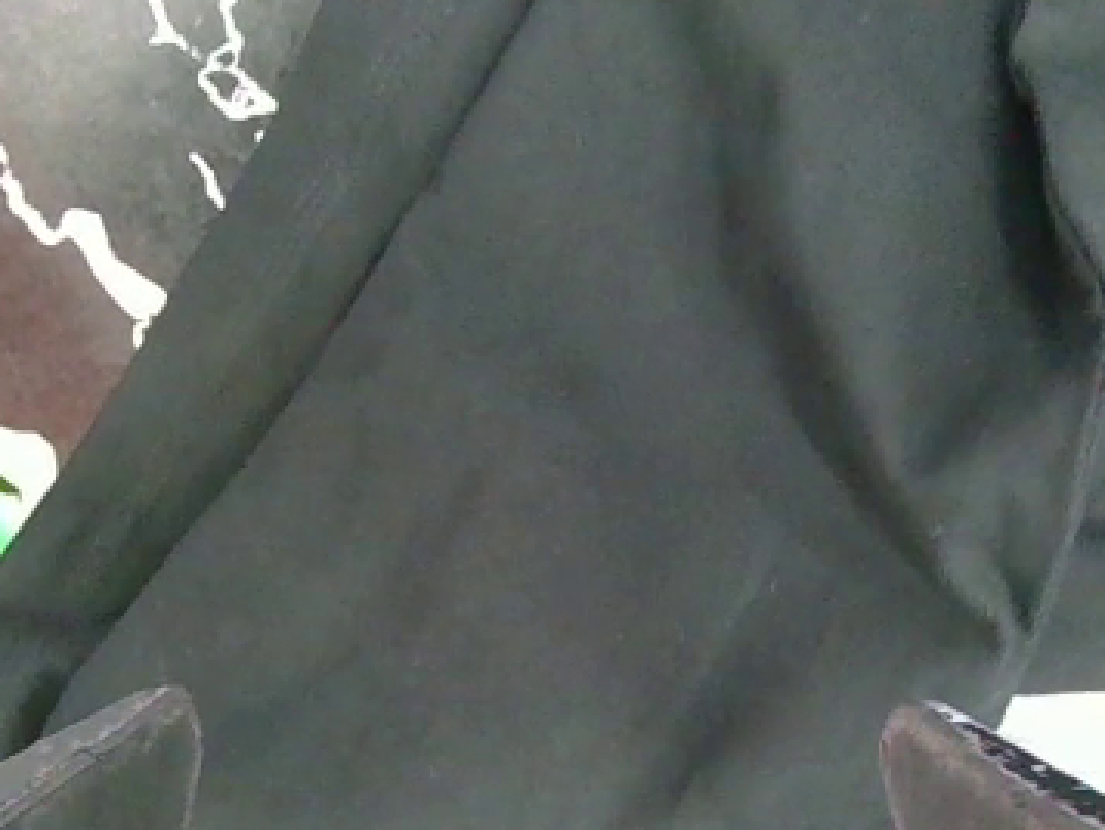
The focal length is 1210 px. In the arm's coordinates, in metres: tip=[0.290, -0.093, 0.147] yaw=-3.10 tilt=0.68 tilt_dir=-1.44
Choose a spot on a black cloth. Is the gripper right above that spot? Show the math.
Black cloth: at (787, 286)
Where the gripper would land: (583, 572)
Offset right in the image ≈ 0.040 m
Offset up in the image ≈ 0.059 m
Image right, in the arm's axes = (cos(yaw), sin(yaw)) = (cos(-3.10), sin(-3.10)) = (-0.999, -0.042)
Image up, in the arm's axes = (-sin(yaw), cos(yaw)) = (0.042, -0.999)
Move = offset right × image right + offset up × image up = 0.040 × (-0.999, -0.042) + 0.059 × (0.042, -0.999) = (-0.037, -0.061) m
New position = tip + move = (0.290, -0.093) + (-0.037, -0.061) = (0.253, -0.154) m
Length of the move = √((-0.037)² + (-0.061)²) = 0.071 m
Lined up (within 0.02 m)? 0.071 ≥ 0.02, so no
